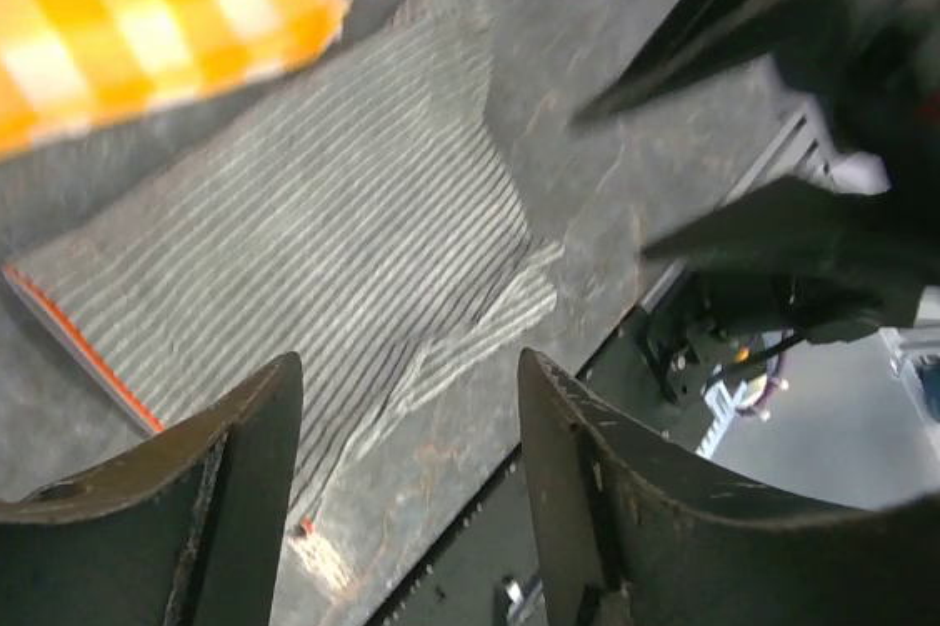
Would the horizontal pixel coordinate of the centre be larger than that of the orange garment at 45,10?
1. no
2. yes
2.
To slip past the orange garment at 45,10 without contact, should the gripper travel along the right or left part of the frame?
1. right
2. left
1.
